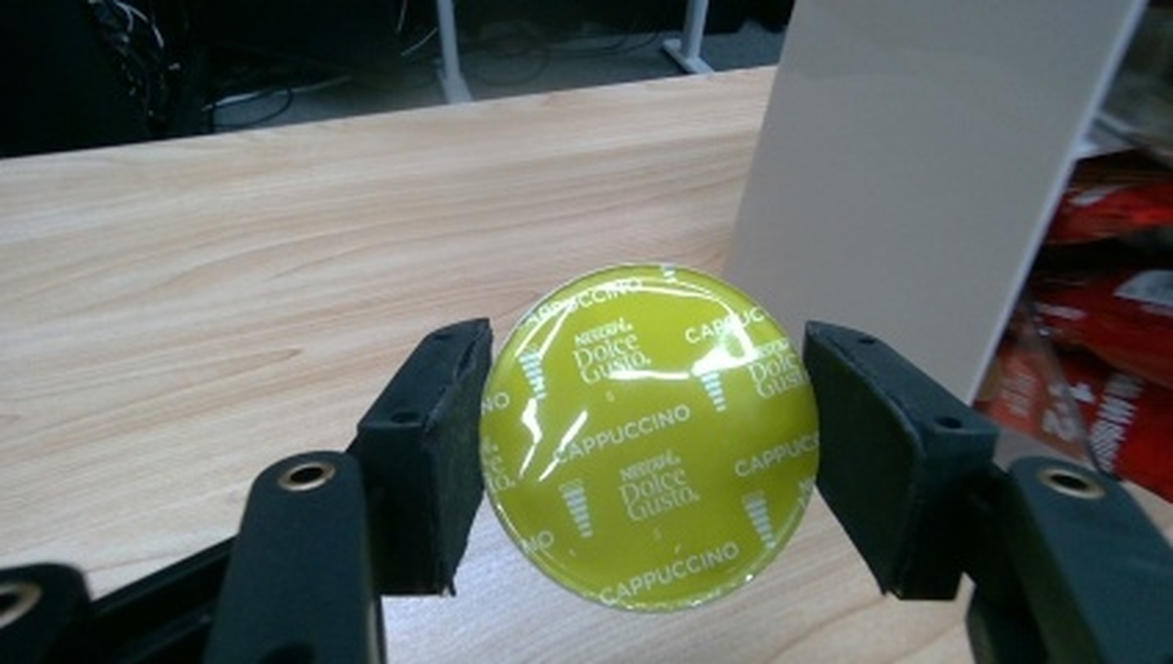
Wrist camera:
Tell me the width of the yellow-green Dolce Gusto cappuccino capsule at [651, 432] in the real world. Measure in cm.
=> 5.0 cm
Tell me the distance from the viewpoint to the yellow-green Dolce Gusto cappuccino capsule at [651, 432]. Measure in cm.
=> 8.2 cm
